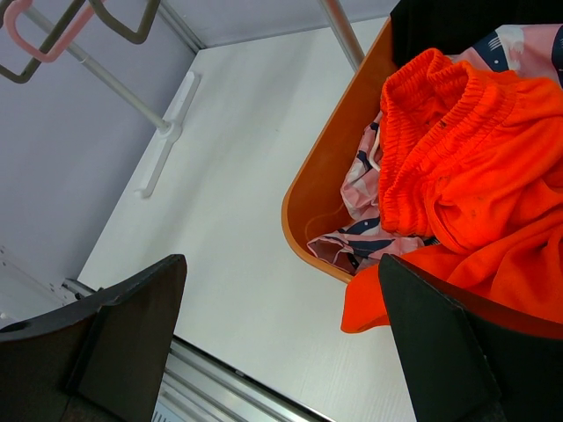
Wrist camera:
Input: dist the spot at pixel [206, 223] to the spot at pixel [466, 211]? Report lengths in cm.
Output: Just about 49.3 cm.
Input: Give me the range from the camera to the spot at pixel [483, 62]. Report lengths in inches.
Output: It's roughly 15.1 in from the lens.
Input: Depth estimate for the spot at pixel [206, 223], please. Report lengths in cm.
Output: Roughly 67.8 cm from the viewpoint.
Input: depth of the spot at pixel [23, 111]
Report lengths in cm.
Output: It's about 70.8 cm away.
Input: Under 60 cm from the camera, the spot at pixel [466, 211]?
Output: Yep.
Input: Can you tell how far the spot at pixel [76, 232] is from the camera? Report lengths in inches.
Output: Roughly 32.9 in from the viewpoint.
